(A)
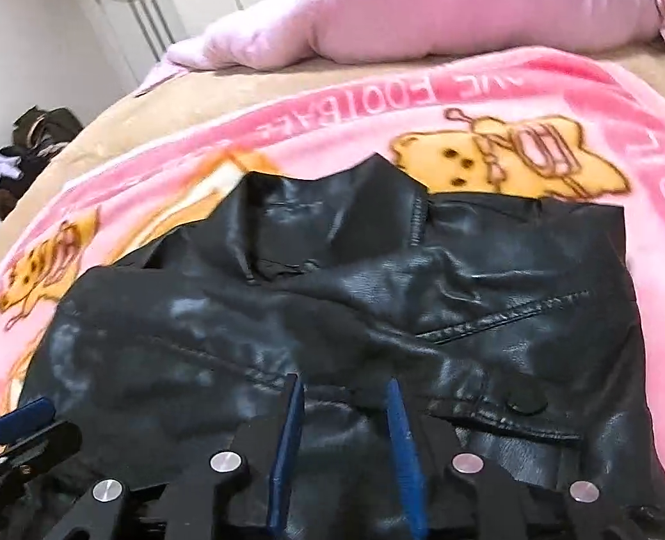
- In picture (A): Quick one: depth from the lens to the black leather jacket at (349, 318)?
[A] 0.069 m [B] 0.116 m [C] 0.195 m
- C
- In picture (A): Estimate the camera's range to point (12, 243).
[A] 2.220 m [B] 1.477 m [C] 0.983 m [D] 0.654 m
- D
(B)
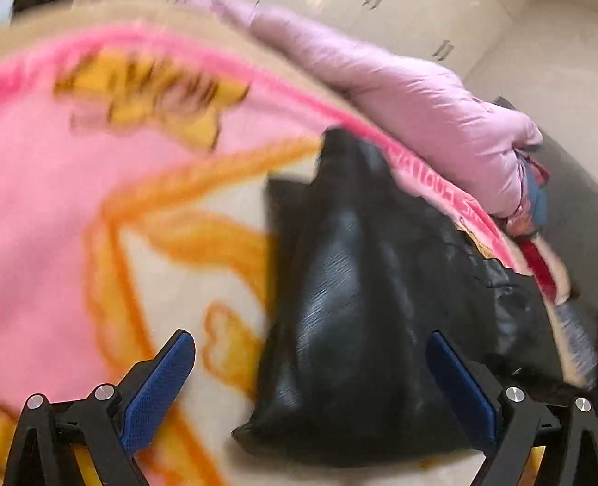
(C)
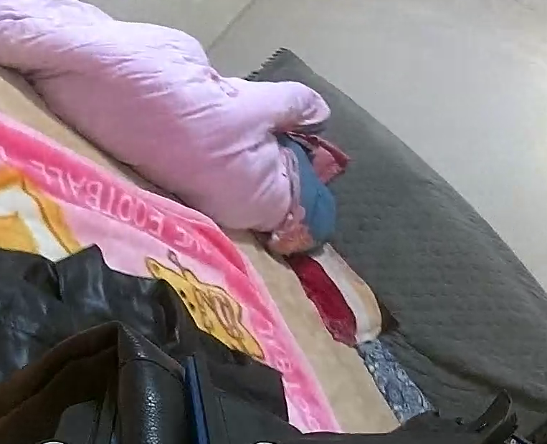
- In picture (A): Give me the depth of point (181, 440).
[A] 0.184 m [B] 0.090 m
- A
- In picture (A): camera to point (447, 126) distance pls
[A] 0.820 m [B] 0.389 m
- B
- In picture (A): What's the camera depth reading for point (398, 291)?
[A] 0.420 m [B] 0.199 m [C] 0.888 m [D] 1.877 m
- B
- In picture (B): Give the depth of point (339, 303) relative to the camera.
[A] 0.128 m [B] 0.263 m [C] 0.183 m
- A
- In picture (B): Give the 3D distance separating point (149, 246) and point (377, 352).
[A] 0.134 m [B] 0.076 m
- A
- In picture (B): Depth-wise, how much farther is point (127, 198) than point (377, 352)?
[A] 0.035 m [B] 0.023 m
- A
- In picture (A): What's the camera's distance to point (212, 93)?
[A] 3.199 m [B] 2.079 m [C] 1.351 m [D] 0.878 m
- D
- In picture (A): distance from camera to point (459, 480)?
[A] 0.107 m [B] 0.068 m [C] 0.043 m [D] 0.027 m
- B
